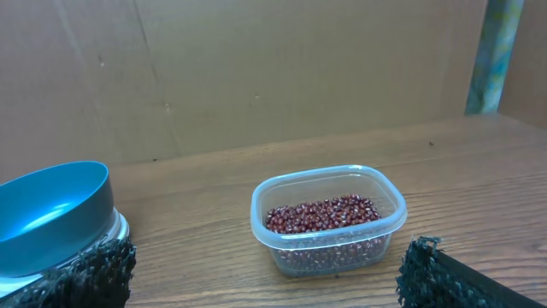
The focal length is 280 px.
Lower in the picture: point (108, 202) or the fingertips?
The fingertips
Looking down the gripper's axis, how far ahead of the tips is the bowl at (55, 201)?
~0.259m
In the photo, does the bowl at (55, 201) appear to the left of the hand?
Yes
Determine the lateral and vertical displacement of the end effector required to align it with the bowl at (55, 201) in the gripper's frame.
Left: 0.313m, down: 0.158m
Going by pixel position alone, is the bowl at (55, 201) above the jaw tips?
Yes
